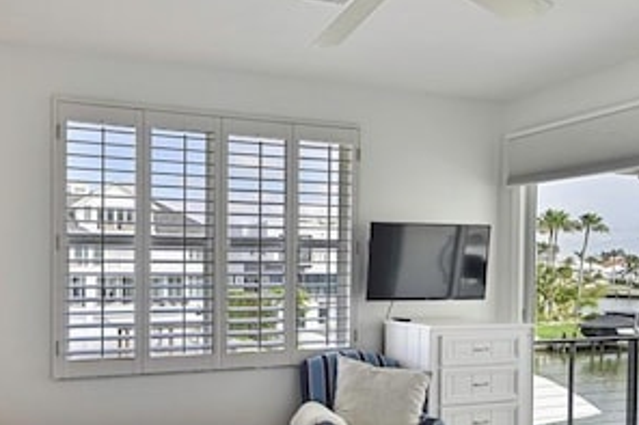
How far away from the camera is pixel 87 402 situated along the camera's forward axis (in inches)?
127

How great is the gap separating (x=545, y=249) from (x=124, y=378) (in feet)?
9.43

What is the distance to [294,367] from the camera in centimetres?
385

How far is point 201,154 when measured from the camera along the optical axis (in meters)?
3.65

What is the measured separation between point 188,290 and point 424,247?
152 centimetres

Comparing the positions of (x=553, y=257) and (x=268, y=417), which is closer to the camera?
(x=268, y=417)

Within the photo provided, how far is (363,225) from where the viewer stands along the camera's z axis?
13.7 ft

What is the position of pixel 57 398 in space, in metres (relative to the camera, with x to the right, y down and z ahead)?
(-1.39, 0.98, 3.17)

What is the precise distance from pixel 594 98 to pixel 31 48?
3.16 m

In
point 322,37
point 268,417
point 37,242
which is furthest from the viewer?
point 268,417

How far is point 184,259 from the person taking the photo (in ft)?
11.6

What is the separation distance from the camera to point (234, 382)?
3665 millimetres

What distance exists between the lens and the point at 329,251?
13.1ft

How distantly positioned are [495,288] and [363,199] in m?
1.20

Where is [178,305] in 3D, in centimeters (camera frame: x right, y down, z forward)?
(-81, 53, 351)

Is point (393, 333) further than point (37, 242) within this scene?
Yes

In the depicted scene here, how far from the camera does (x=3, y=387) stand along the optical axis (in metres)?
3.05

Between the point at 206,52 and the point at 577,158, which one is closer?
the point at 206,52

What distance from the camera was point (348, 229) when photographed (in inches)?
160

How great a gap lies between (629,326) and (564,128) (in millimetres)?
1239

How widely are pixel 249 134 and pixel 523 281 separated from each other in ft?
7.13

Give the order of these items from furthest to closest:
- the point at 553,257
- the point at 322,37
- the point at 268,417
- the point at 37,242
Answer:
the point at 553,257
the point at 268,417
the point at 37,242
the point at 322,37

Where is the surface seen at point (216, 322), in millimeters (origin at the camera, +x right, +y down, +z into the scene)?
(-599, 639, 3607)
